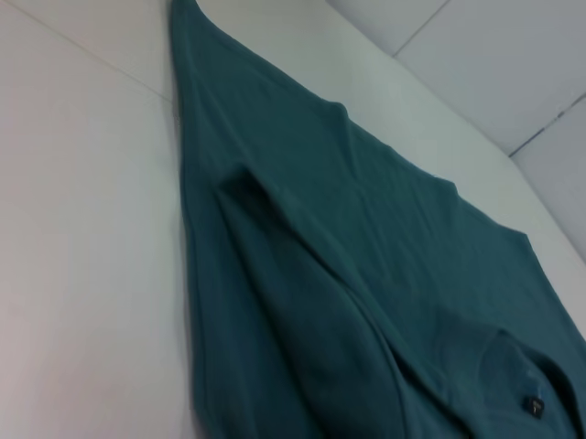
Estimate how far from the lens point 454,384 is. 341 mm
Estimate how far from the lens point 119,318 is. 203 mm
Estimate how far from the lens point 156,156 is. 287 mm
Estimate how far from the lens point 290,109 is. 459 mm
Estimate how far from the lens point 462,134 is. 963 mm
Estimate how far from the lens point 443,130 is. 873 mm
